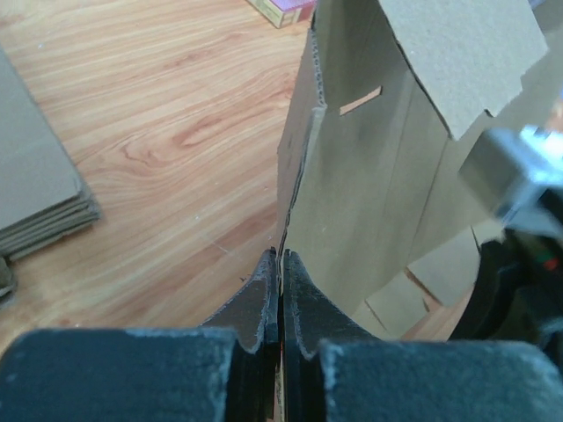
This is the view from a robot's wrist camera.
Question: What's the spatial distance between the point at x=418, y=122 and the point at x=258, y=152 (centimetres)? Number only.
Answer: 16.2

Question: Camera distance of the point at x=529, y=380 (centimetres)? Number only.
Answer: 3.1

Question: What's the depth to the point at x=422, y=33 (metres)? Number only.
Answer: 0.116

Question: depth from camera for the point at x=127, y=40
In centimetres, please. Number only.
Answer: 35.6

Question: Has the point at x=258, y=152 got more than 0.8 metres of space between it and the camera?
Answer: no

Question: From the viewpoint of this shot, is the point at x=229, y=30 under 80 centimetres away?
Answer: yes

